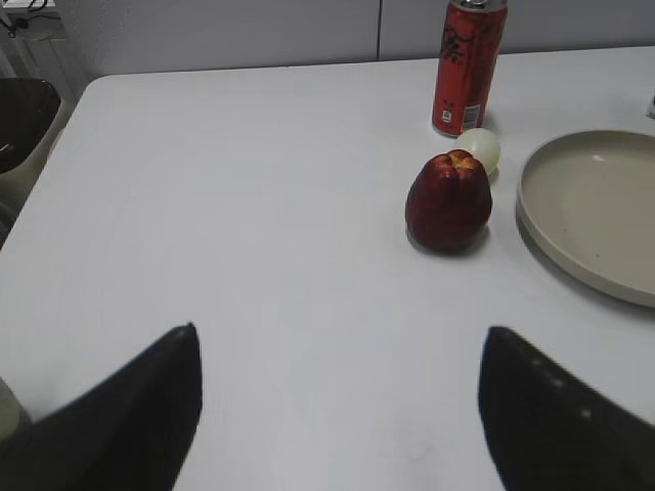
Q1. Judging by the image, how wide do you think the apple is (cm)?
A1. 7.1 cm

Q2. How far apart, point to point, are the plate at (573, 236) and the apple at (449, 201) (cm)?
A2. 13.1 cm

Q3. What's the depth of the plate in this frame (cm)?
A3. 45.8 cm

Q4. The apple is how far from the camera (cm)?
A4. 41.8 cm

